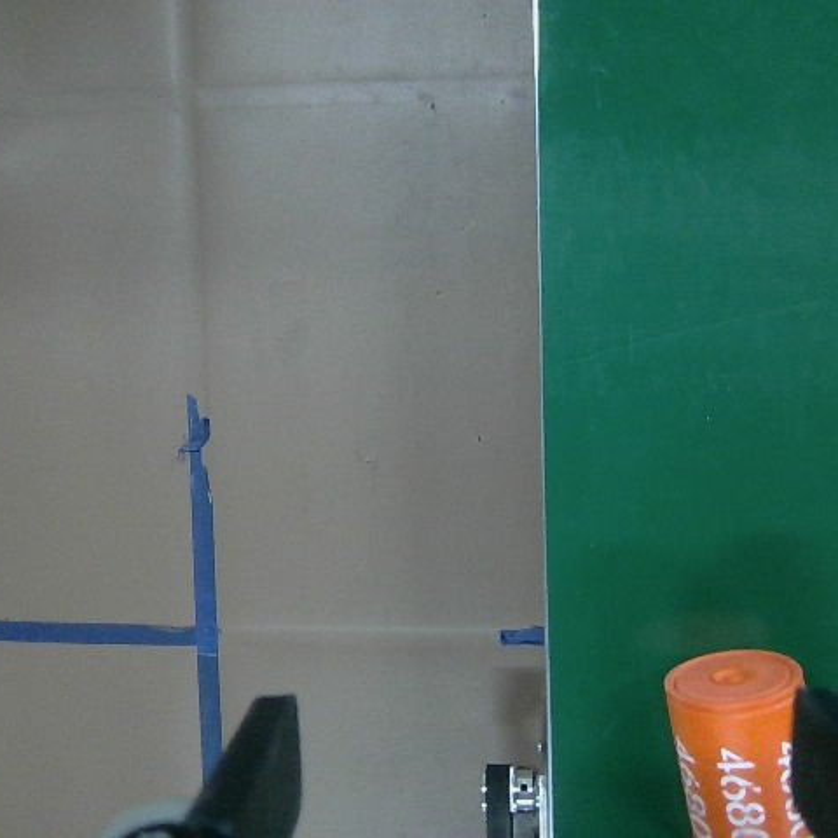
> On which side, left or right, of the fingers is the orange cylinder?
right
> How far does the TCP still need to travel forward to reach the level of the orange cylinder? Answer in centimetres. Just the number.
7.6
